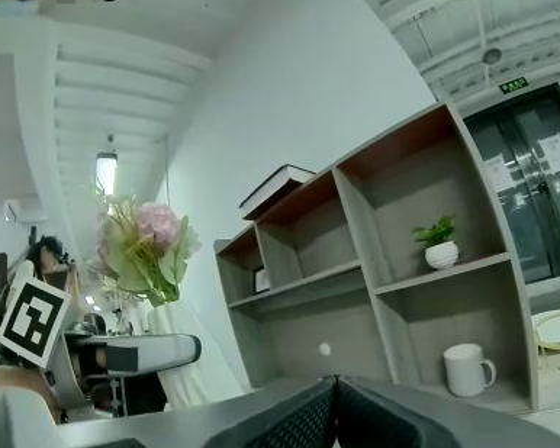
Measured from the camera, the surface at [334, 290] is 0.60 meters away.
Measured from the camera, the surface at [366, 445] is 0.06 meters away.
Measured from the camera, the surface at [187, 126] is 1.77 meters away.
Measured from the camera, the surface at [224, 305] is 1.18 meters away.
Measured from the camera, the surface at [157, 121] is 2.16 meters away.
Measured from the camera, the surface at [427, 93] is 0.45 meters away.
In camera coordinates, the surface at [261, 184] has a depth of 0.60 meters.
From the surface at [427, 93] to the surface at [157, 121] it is 2.44 meters.
